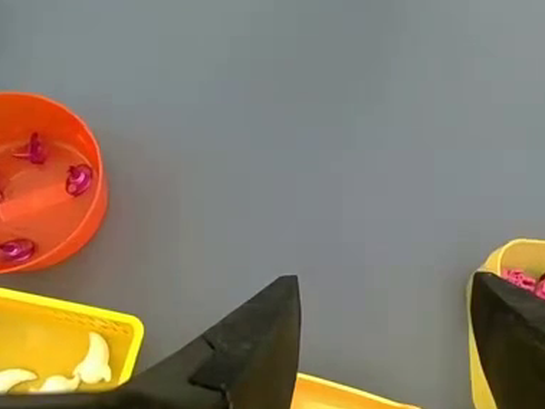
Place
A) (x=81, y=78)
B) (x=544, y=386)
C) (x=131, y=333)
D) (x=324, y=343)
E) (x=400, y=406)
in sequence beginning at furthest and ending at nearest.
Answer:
(x=81, y=78) > (x=324, y=343) > (x=131, y=333) > (x=400, y=406) > (x=544, y=386)

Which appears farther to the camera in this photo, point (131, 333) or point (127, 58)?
point (127, 58)

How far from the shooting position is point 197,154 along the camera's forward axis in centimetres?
36.4

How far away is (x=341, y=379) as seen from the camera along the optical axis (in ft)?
1.027

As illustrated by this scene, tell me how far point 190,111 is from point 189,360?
32.6cm

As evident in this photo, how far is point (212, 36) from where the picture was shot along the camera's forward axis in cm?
39.7

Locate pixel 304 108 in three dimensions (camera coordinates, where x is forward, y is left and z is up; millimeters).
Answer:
(378, -26, 77)

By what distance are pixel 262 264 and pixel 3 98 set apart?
0.652 ft

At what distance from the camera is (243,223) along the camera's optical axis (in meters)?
0.347

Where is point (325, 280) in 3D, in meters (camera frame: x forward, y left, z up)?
(0.335, -0.039, -0.055)

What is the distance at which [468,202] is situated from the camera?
1.163 feet

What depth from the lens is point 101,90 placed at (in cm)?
38.0

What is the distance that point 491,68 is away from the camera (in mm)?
394

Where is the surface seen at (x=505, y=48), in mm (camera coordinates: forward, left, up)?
(401, -211, 142)

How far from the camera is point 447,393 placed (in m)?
0.309

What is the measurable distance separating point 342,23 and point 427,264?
219 millimetres

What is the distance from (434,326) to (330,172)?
0.140 m

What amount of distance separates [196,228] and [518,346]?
0.286 meters

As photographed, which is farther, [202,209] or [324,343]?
[202,209]

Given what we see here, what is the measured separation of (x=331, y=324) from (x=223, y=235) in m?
0.100

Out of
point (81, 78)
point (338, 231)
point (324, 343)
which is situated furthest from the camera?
point (81, 78)

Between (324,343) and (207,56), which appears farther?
(207,56)

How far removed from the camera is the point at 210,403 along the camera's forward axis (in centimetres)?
5.5
